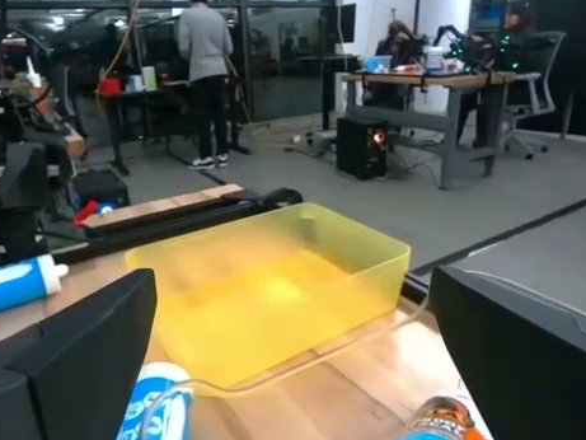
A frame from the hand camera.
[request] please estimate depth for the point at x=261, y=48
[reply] About 4.887m.
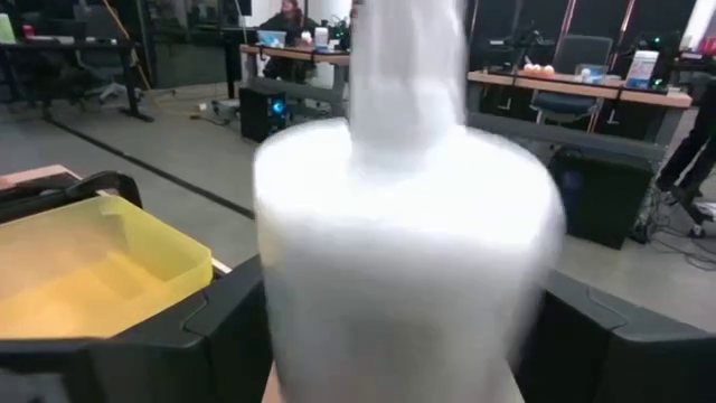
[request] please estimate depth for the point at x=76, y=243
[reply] About 0.373m.
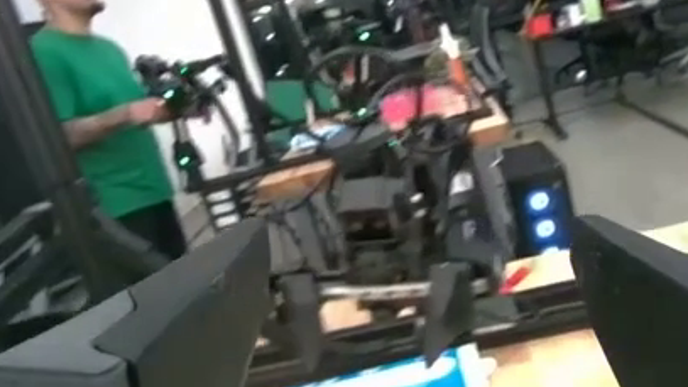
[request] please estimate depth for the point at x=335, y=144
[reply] About 0.482m.
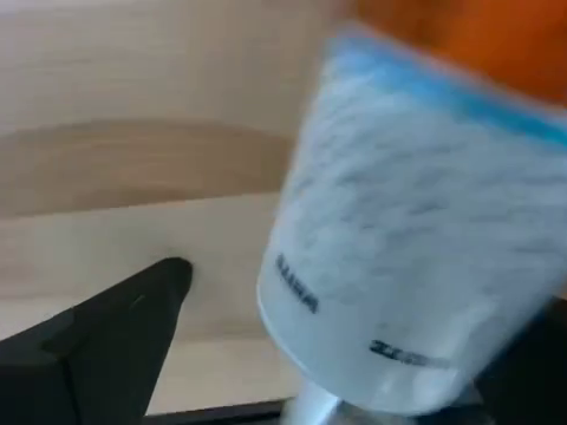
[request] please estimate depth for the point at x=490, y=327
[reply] About 0.073m.
